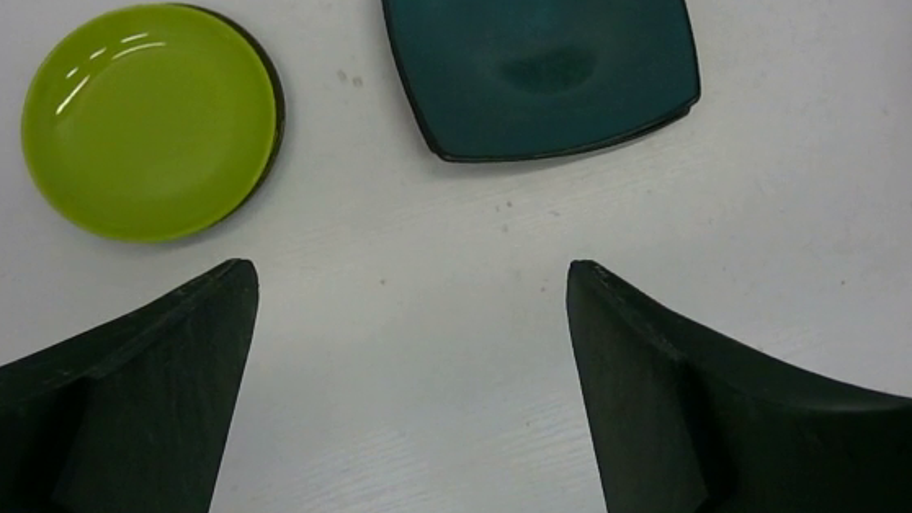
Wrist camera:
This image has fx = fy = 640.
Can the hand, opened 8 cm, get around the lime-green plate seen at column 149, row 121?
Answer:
no
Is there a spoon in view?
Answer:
No, there is no spoon in view.
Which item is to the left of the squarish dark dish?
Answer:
The round lime-green plate is to its left.
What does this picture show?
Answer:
A round lime-green plate and a squarish dark teal dish sit on a white surface, with two dark gripper fingers reaching in from the bottom.
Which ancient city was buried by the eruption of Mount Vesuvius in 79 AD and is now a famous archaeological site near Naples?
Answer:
Pompeii was buried by that eruption.
